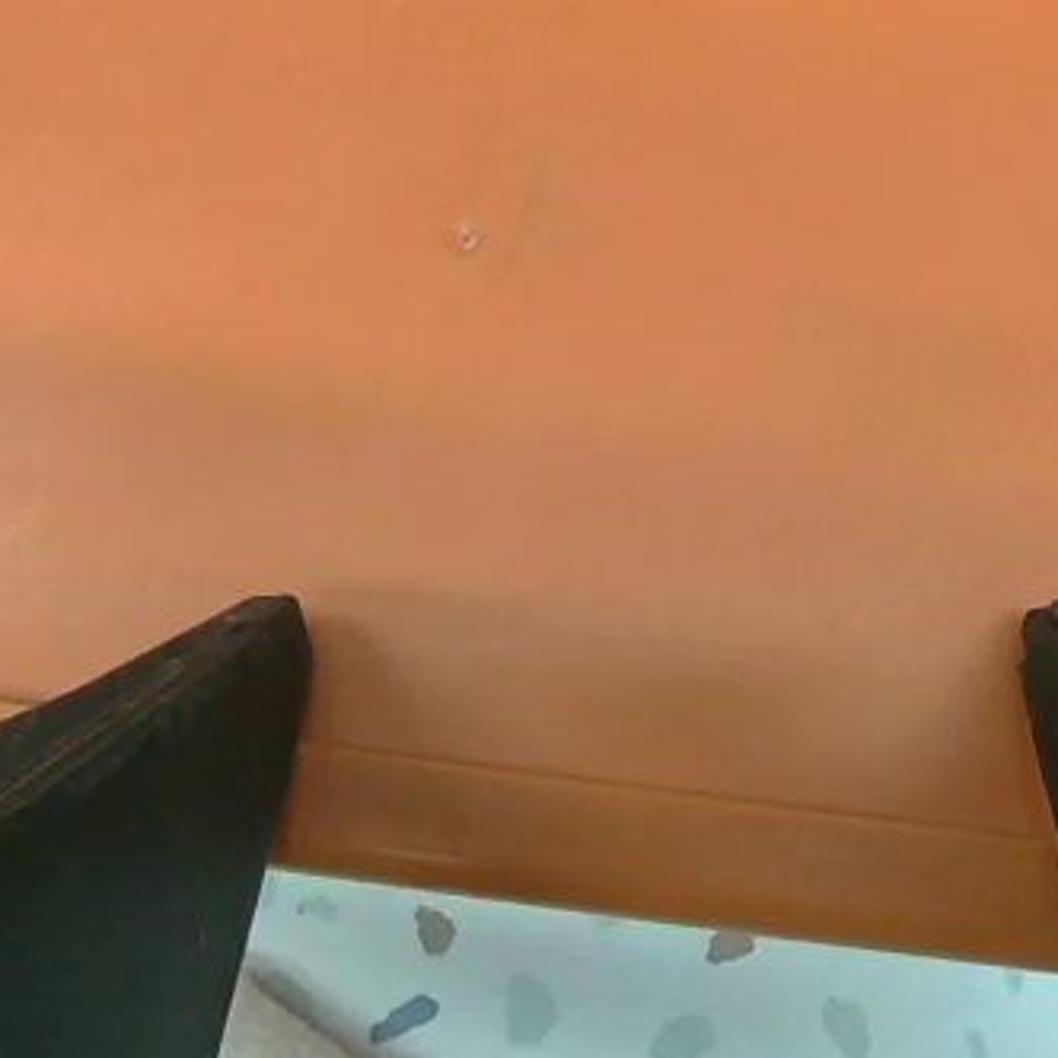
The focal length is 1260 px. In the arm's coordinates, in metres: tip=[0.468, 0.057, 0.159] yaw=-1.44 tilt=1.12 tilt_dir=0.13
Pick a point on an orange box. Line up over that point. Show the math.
Orange box: pixel (677, 218)
Where the gripper would land: (657, 629)
Error right in the picture ≈ 0.003 m
Error up in the picture ≈ 0.053 m
Picture right, in the arm's axes = (cos(yaw), sin(yaw)) = (cos(-1.44), sin(-1.44)) = (0.130, -0.991)
Picture up, in the arm's axes = (-sin(yaw), cos(yaw)) = (0.991, 0.130)
Move = error right × picture right + error up × picture up = 0.003 × (0.130, -0.991) + 0.053 × (0.991, 0.130) = (0.053, 0.004) m
Goal = tip + move = (0.468, 0.057) + (0.053, 0.004) = (0.521, 0.061) m
Distance to move = √(0.053² + 0.004²) = 0.053 m
Lined up to begin with (within 0.02 m)? 0.053 ≥ 0.02, so no
